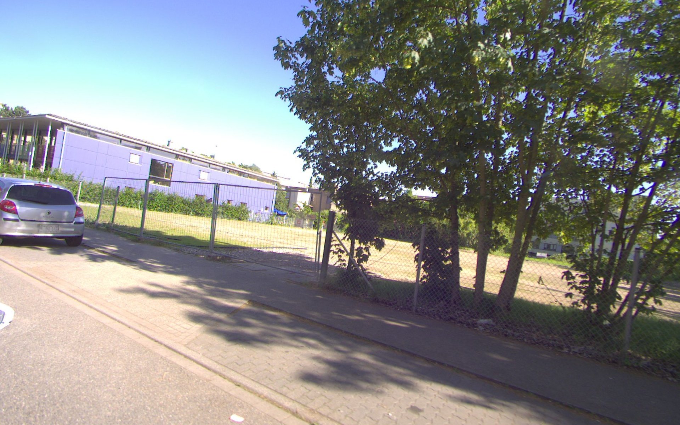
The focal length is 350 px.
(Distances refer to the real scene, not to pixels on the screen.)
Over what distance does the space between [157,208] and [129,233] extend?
20.7m

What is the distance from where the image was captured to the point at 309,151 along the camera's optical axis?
29.1 feet

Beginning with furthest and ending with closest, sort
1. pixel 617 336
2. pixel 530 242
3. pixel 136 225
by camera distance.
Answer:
pixel 136 225 > pixel 530 242 > pixel 617 336

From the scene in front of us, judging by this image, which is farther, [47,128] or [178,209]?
[47,128]

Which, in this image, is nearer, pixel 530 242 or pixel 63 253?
pixel 530 242

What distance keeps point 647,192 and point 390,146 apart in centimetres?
518

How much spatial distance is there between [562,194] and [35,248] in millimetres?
11400

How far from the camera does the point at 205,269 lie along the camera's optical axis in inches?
318

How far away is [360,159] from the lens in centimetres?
876

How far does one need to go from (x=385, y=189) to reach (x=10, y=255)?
8555 millimetres

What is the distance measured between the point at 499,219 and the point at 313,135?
16.7 ft

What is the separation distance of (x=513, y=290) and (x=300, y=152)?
5.37 metres

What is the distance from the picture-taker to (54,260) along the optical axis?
714 centimetres

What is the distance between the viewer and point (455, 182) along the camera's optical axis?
729 cm

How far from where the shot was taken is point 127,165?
37.8m

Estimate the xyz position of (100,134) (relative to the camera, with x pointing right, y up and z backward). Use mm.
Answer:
(-24424, 8508, -35355)

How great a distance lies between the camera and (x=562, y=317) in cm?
647

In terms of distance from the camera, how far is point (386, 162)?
926 cm

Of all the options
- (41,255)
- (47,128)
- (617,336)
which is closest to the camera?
(617,336)

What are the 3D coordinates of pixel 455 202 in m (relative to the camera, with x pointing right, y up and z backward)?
(2.34, 0.39, -7.18)

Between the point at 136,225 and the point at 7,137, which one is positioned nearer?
the point at 136,225

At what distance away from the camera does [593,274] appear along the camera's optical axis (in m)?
5.68

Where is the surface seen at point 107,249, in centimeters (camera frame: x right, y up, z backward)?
(-597, -67, -890)
